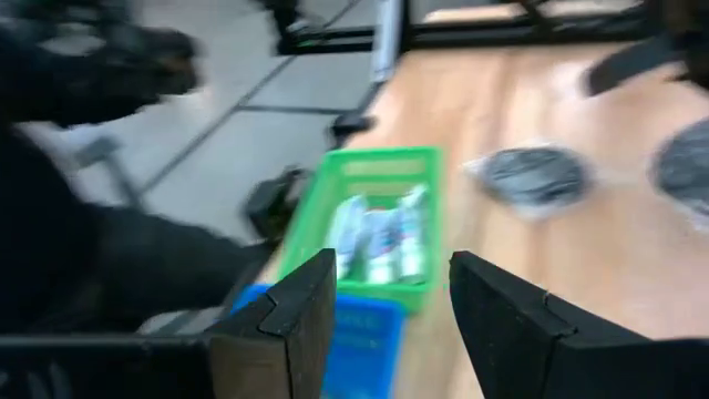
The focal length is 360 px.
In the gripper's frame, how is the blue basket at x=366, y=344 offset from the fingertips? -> Left: 0.1in, down: 4.9in, forward: 4.0in.
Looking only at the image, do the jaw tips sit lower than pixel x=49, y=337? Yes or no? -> No.
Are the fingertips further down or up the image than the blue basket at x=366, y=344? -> Up.
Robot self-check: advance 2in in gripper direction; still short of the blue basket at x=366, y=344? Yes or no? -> Yes.
